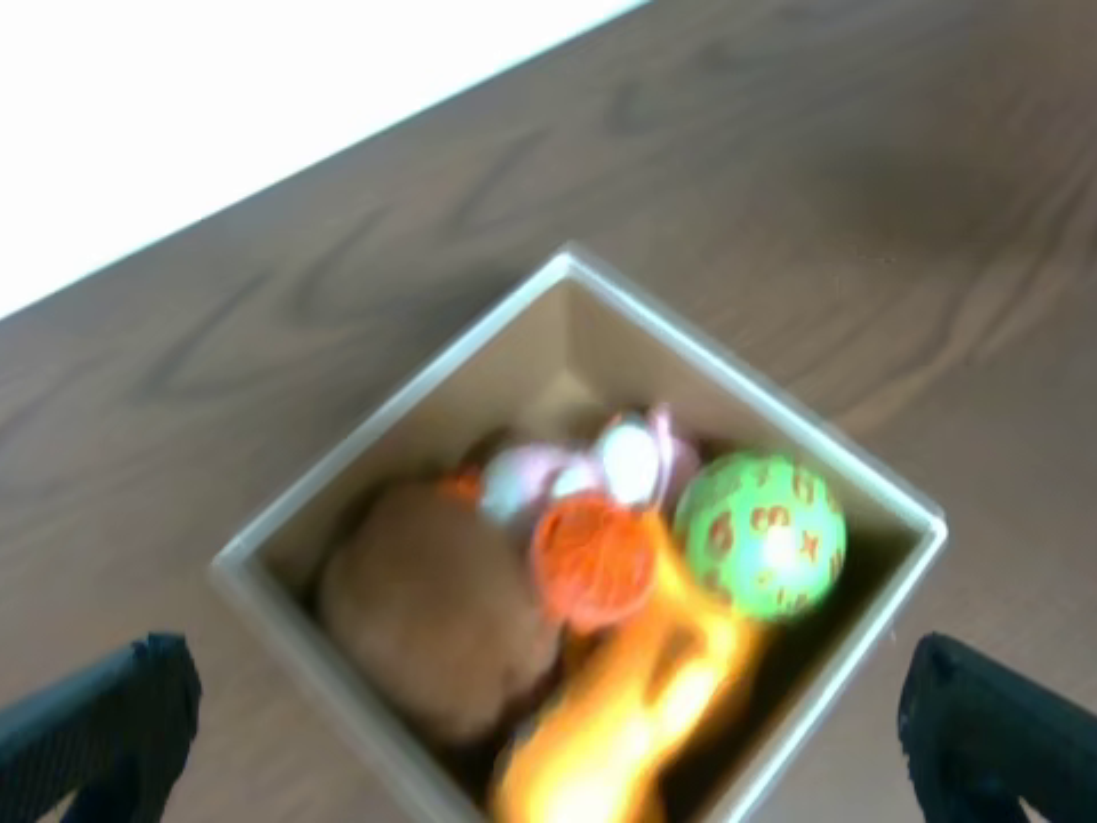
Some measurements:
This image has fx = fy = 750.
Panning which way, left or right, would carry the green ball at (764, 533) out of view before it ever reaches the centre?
left
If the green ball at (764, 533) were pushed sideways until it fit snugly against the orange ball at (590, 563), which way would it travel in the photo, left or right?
left
